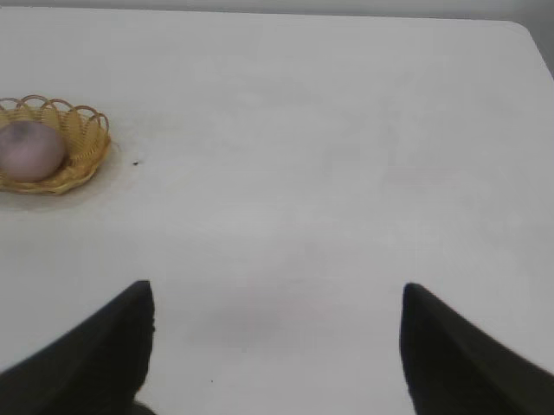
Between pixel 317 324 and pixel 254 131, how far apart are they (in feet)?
0.70

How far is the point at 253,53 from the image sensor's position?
55.4cm

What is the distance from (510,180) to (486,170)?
0.90 inches

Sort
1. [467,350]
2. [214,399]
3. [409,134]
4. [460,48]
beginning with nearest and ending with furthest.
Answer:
[467,350] < [214,399] < [409,134] < [460,48]

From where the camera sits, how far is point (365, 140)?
18.01 inches

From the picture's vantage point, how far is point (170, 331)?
0.33 meters

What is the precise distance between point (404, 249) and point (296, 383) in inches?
5.68

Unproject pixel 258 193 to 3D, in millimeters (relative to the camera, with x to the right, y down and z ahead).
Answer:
(-20, -5, 408)

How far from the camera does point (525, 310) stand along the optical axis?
341 millimetres

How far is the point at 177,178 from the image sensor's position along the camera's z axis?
1.374 ft

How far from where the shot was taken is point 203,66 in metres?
0.53

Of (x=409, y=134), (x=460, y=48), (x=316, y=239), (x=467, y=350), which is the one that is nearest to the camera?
(x=467, y=350)

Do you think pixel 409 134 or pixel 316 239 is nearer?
pixel 316 239

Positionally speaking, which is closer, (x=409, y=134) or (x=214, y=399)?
(x=214, y=399)

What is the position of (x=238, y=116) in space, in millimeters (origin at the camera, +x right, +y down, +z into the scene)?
(-44, -87, 472)

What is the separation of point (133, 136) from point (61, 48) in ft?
0.67

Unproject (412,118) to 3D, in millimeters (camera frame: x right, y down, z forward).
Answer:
(144, -87, 483)

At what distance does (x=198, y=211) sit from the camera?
1.293 ft

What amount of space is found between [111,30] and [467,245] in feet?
1.67

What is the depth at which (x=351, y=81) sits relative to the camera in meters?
0.52

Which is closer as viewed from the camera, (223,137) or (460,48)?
(223,137)

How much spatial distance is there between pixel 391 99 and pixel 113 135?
0.30 metres

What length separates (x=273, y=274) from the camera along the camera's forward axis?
0.36 meters
